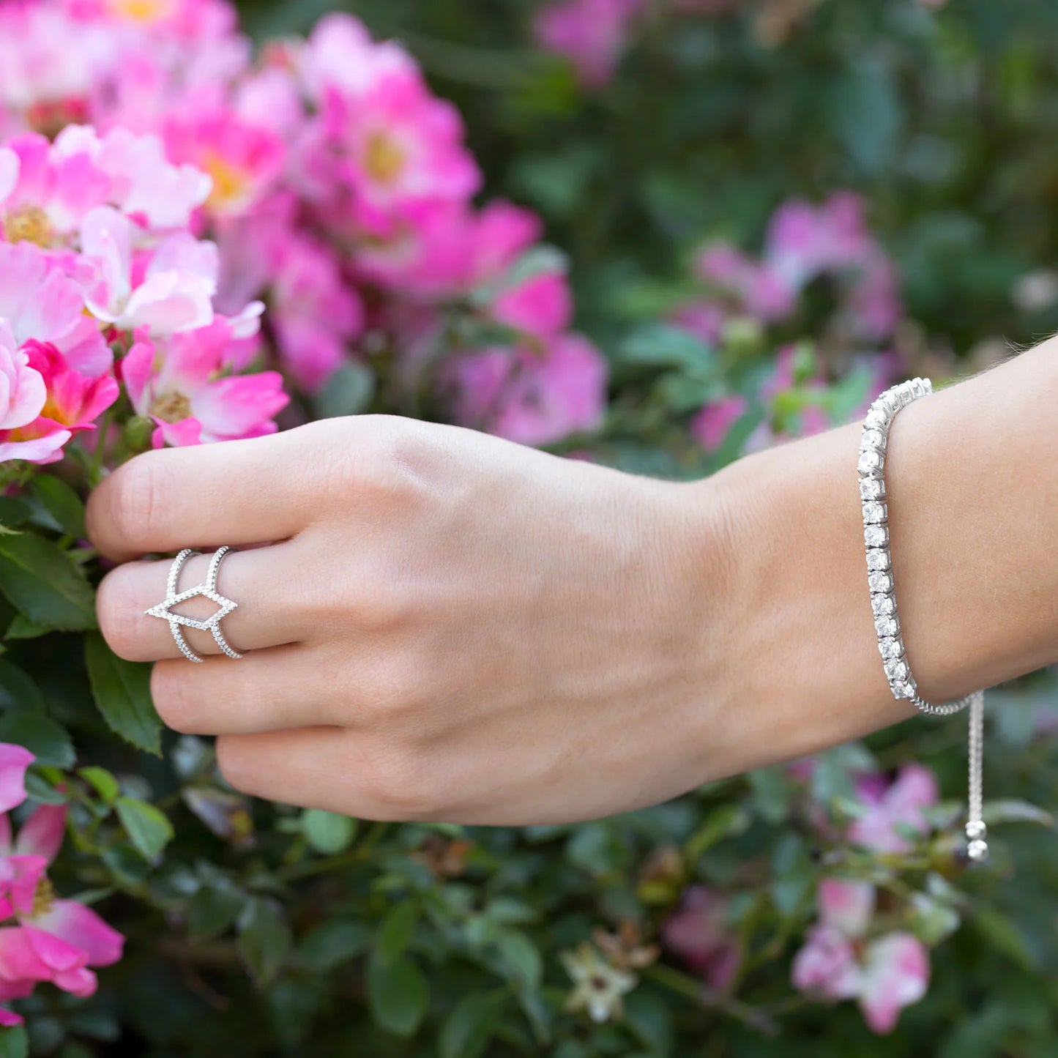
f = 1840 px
### Find the depth of the silver bracelet chain at x=887, y=594. (Unit: inches) No need to be exact.
It's roughly 13 inches from the lens.

### Give an estimate of the overall length of the silver bracelet chain at x=887, y=594. (Unit: inches) No need to be exact.
Around 3 inches, longest side.

### Checking: how far is the silver ring at x=192, y=594 from my camera right now (inches)? No need to be exact.
Its depth is about 12 inches.

### Estimate, in the real 3D scene, the distance from the silver ring at x=192, y=594 to the silver bracelet chain at x=887, y=594. (Unit: inches) No need to be exact.
That's roughly 5 inches.

